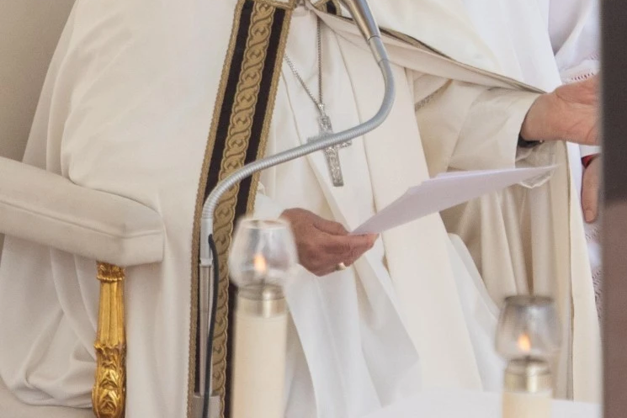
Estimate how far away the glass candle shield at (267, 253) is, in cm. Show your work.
Edge pixels: (229, 254), (297, 255)
Actual size ≈ 5.9 cm
Apparent size = √((297 - 229)² + (255 - 254)²) = 68 px
Focal length ≈ 14030 px
Depth = focal length · actual size / apparent size = 14030 · 5.9 / 68 = 1217.3 cm
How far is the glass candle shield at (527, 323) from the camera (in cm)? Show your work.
Edge pixels: (527, 294), (527, 358)
Actual size ≈ 5.3 cm
Apparent size = 358 - 294 = 64 px
Depth = focal length · actual size / apparent size = 14030 · 5.3 / 64 = 1161.9 cm
